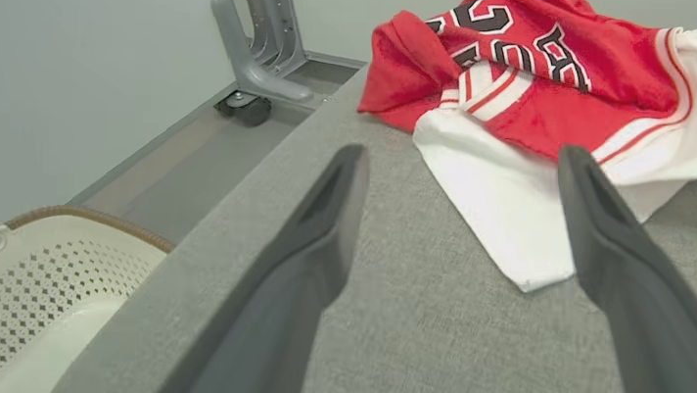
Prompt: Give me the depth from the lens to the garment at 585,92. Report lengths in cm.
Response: approximately 27.3 cm

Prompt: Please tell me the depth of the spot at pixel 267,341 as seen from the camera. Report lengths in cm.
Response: approximately 7.1 cm

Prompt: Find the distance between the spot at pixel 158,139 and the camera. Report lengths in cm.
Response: approximately 85.7 cm

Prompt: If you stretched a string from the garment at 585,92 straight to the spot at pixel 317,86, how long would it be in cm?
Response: approximately 80.9 cm

